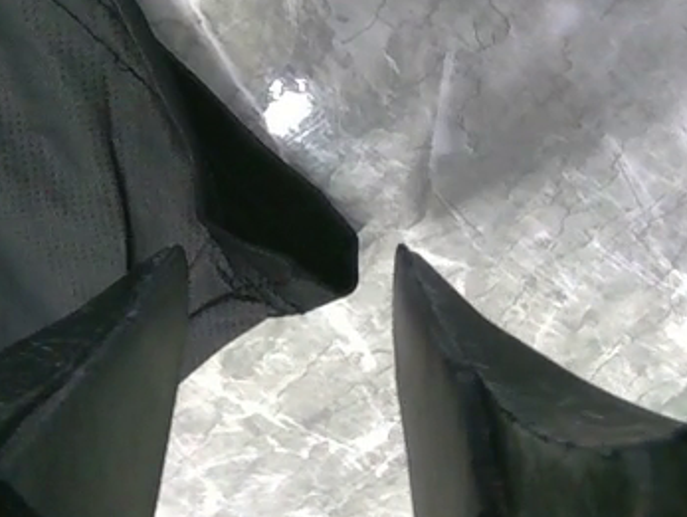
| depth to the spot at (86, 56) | 0.14 meters |
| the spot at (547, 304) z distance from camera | 0.17 meters |
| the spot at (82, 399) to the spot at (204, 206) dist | 0.08 meters |
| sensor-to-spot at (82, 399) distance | 0.09 meters |
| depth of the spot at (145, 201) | 0.16 meters |
